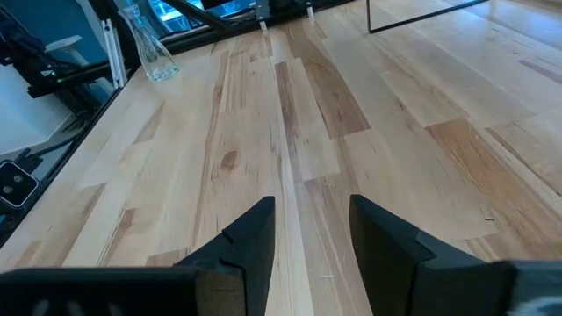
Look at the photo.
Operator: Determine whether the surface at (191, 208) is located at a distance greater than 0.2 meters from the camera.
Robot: Yes.
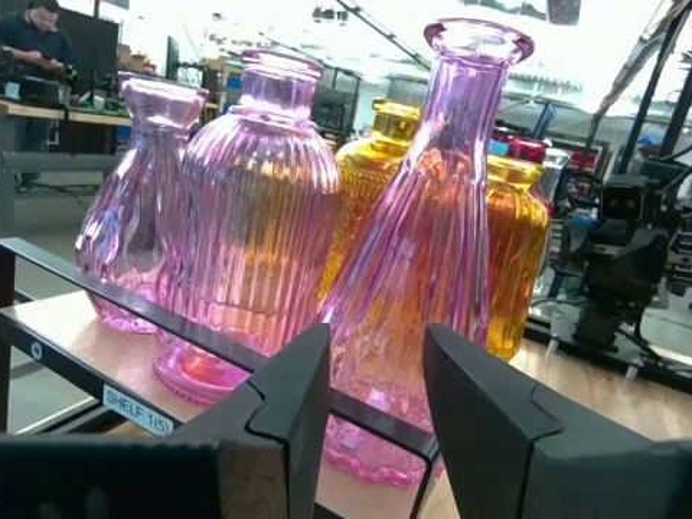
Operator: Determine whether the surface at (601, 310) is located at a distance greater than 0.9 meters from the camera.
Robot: No.
